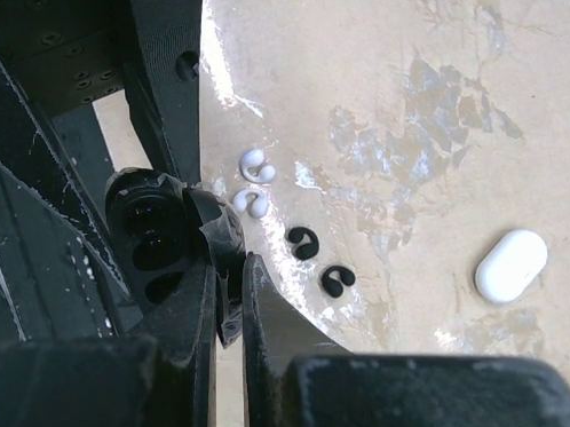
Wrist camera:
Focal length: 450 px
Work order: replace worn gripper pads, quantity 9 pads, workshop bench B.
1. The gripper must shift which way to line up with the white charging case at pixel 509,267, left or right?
right
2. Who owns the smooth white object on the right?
The photo can't tell me that.
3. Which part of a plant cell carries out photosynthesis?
The chloroplast.
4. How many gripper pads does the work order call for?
The work order calls for 9 pads.
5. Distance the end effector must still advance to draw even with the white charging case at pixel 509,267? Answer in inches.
4.4
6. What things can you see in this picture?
There are two small white curled pieces, two small black curled pieces, a rounded white case and a dark gripper over a worn, pale surface.
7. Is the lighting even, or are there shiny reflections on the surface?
There are shiny reflections.
